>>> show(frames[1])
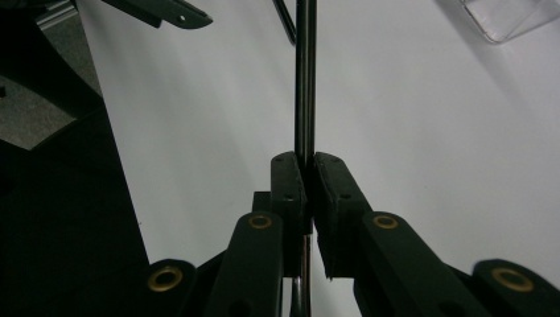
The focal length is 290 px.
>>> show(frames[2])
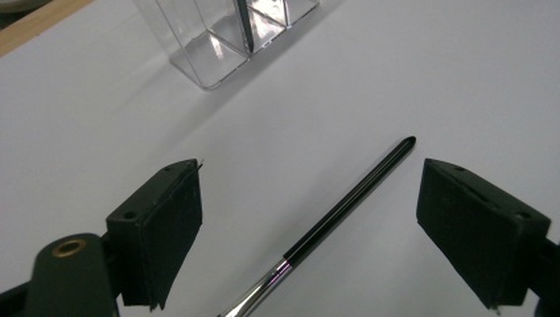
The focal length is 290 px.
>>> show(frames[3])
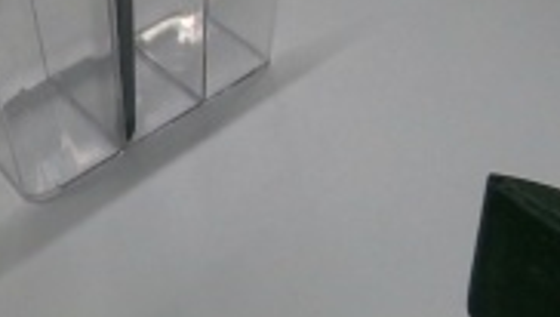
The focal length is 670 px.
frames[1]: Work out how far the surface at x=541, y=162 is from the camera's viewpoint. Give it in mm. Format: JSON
{"answer_mm": 193}
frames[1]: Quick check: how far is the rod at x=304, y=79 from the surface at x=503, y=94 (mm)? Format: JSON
{"answer_mm": 198}
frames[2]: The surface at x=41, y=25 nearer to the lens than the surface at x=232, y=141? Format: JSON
{"answer": false}
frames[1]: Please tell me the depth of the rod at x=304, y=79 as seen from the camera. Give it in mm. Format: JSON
{"answer_mm": 87}
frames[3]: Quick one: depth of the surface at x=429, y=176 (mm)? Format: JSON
{"answer_mm": 268}
